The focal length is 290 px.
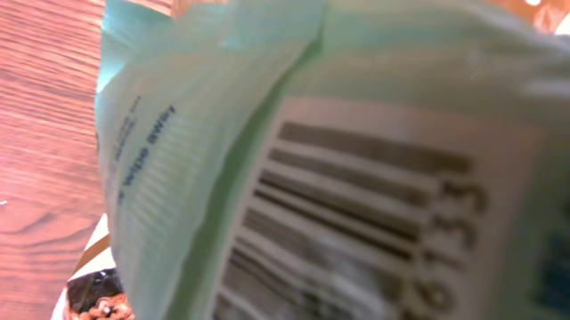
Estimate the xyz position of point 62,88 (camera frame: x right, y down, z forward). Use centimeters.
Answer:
(-13.6, -4.4, 17.4)

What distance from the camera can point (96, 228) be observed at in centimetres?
20.4

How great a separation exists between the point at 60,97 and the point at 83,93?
0.014 m

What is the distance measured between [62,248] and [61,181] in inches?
2.07

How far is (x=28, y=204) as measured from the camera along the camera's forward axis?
19.4 centimetres

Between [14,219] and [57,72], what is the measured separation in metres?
0.108

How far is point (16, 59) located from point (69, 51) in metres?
0.031

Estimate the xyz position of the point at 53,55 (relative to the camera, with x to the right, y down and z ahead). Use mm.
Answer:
(-137, -62, 169)

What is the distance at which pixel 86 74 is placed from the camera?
6.82 inches

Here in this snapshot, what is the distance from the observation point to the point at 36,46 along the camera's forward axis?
167 mm

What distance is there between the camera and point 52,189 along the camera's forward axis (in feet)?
0.633

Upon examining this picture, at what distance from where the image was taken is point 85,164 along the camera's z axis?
19.0 cm

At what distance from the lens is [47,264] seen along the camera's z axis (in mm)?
209

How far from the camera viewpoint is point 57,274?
0.696 ft

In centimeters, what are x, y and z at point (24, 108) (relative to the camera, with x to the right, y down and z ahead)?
(-16.1, -3.2, 17.6)

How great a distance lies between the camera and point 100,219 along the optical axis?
202 mm
